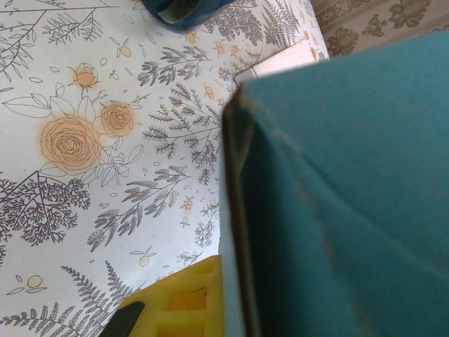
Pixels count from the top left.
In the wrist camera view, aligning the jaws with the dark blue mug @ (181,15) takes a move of 3.9 cm left and 8.7 cm up.
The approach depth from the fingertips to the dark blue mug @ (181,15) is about 18.1 cm.
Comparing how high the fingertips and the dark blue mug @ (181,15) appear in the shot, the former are lower.
